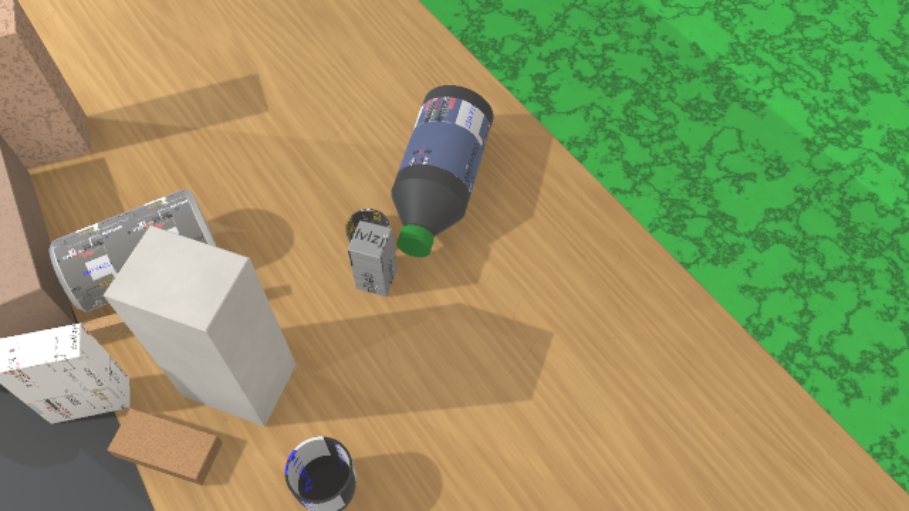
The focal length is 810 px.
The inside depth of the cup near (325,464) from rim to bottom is 49 mm.
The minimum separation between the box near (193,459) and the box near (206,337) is 23 mm.
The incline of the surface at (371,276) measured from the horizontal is 90 degrees.
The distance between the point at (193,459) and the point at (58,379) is 113 mm.
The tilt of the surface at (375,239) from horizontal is 0 degrees.
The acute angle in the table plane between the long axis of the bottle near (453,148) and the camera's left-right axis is 76 degrees.
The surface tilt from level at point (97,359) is 90 degrees.
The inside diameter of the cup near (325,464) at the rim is 44 mm.
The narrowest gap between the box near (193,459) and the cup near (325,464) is 71 mm.
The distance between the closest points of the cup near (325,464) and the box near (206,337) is 51 mm.
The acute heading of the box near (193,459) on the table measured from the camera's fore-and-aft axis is 72 degrees.
